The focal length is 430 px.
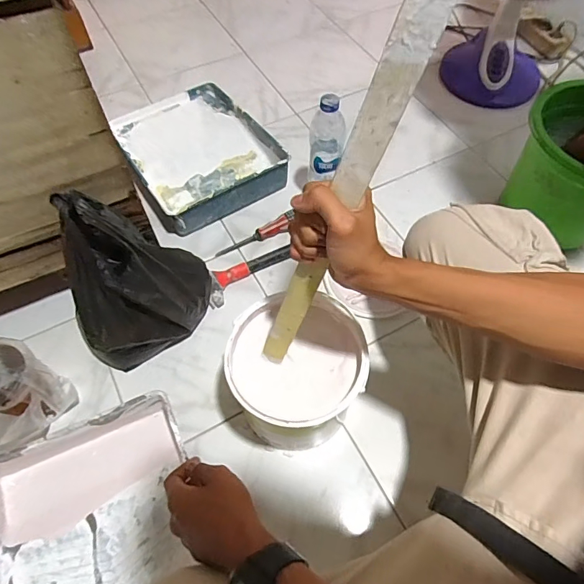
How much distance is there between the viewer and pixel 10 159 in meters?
0.549

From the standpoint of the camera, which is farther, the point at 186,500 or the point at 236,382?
the point at 236,382

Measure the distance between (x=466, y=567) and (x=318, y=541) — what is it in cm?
31.4

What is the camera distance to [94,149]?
590mm

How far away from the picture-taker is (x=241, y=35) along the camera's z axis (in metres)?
1.269

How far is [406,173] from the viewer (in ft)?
3.218

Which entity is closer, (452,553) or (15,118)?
(452,553)

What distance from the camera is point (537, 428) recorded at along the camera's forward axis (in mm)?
404

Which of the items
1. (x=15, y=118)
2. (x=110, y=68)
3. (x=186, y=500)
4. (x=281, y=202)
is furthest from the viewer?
(x=110, y=68)

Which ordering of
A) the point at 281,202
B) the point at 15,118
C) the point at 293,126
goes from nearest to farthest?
the point at 15,118 < the point at 281,202 < the point at 293,126

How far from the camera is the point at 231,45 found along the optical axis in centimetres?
125.4

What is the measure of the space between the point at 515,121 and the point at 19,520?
126.7cm

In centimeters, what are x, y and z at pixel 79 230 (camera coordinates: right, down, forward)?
(-27.0, -7.9, 54.9)

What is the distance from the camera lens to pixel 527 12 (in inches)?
47.46

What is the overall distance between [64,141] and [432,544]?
2.026 ft

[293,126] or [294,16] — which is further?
[294,16]

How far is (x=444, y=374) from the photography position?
2.406 feet

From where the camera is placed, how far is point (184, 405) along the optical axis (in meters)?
0.705

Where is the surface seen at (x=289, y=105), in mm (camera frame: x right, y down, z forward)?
(-7, -479, 1109)

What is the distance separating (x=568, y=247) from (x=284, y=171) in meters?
0.580

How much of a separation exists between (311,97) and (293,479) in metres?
0.913

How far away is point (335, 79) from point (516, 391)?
978mm

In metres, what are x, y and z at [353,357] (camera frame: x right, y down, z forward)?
(0.082, 0.088, 0.582)
